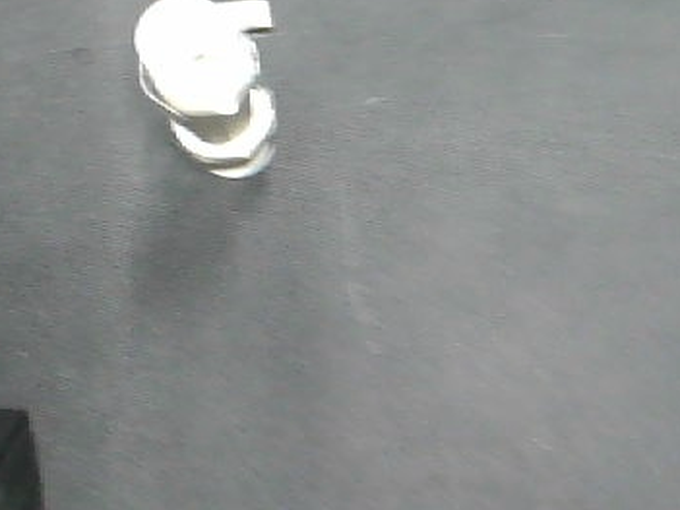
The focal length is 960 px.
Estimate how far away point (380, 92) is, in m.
0.418
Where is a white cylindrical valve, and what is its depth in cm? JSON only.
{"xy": [194, 45], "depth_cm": 32.6}
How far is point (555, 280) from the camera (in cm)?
39.2
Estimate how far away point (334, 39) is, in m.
0.427
